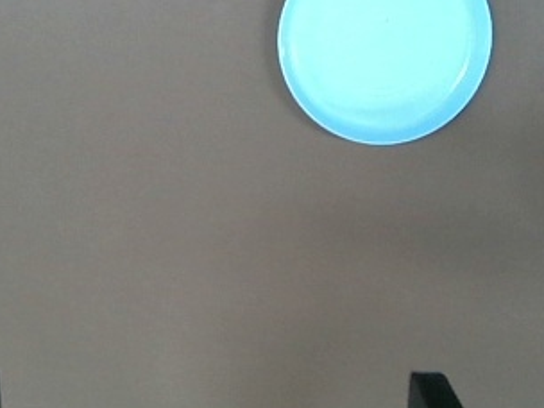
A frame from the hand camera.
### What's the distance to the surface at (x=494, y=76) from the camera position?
about 62.6 centimetres

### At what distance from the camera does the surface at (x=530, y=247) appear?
about 67.1 centimetres

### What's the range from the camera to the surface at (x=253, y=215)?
about 66.8 centimetres

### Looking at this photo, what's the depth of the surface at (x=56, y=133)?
about 64.9 centimetres

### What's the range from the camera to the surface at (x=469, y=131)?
about 64.1 centimetres

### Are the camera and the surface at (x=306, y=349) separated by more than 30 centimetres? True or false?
true

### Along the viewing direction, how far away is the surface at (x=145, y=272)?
about 68.7 centimetres

